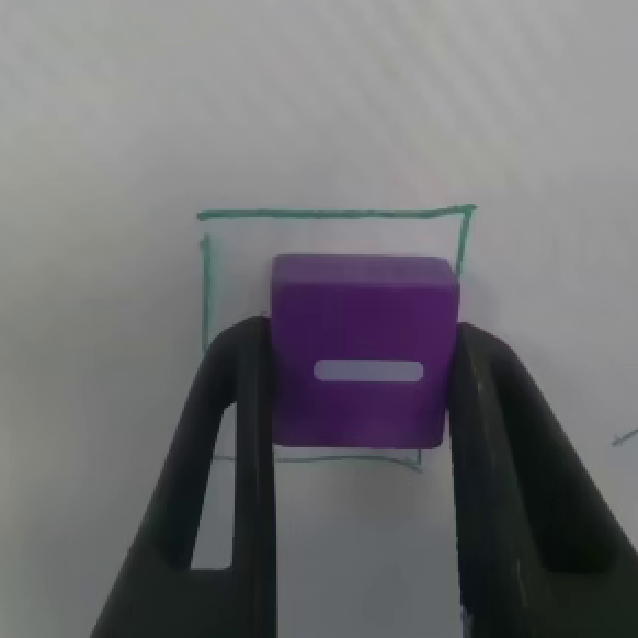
Prompt: Planning a pinch grasp: is the purple block narrower than the 1.4 centimetres finger gap?
Response: no

Prompt: Camera distance of the green-outlined square? Round it.
Response: 12 centimetres

